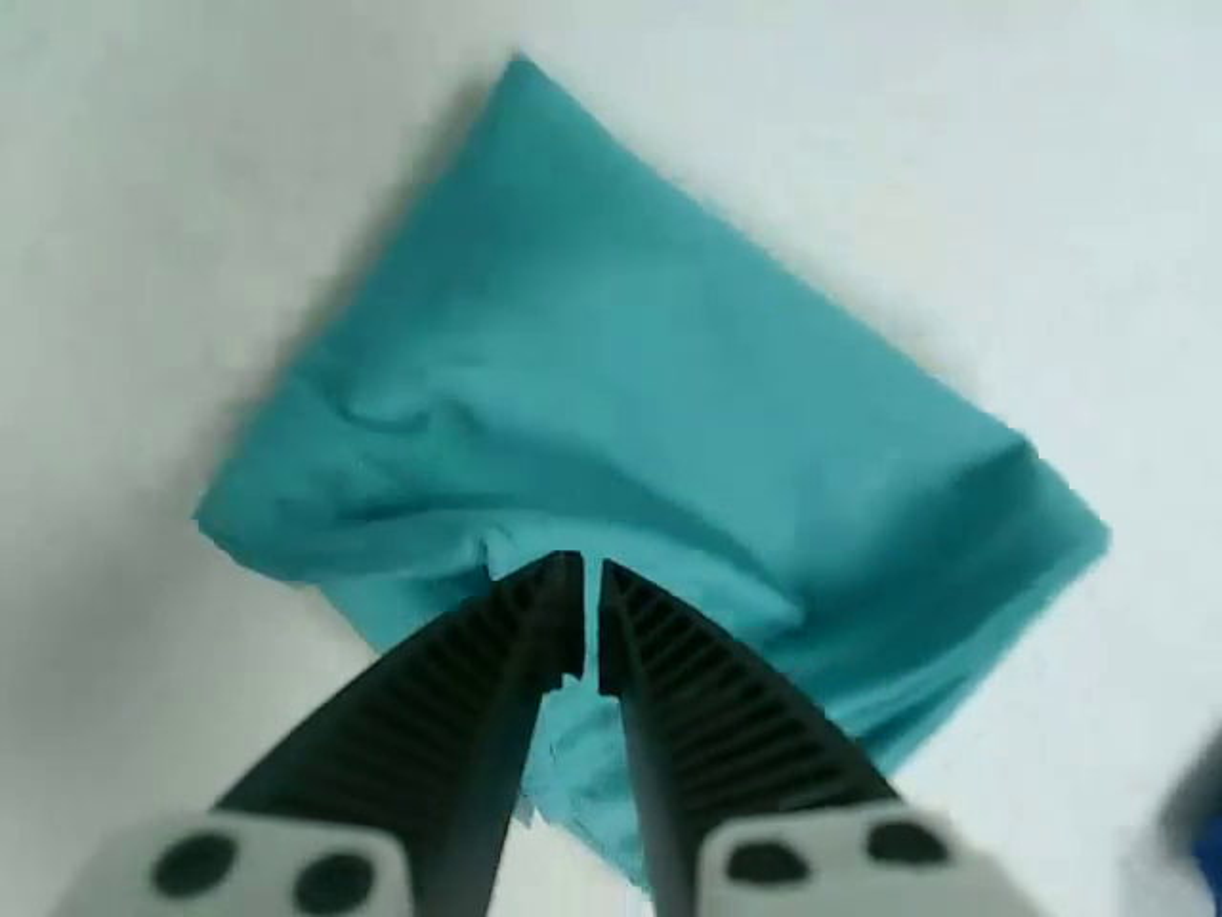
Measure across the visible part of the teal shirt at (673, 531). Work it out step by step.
Actual size ≈ 17.8 cm
Opposite edges: (354, 288), (933, 729)
Size in pixels = √((933 − 354)² + (729 − 288)²) = 728 px
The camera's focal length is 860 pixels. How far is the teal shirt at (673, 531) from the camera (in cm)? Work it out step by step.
Distance from the camera = focal length × actual size ÷ size in pixels = 860 × 17.8 ÷ 728 = 21.0 cm
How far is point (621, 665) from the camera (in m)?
0.115
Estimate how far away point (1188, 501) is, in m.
0.225
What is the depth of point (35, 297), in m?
0.203
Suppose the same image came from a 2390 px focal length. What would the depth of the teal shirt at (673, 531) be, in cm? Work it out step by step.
Distance from the camera = focal length × actual size ÷ size in pixels = 2390 × 17.8 ÷ 728 = 58.4 cm
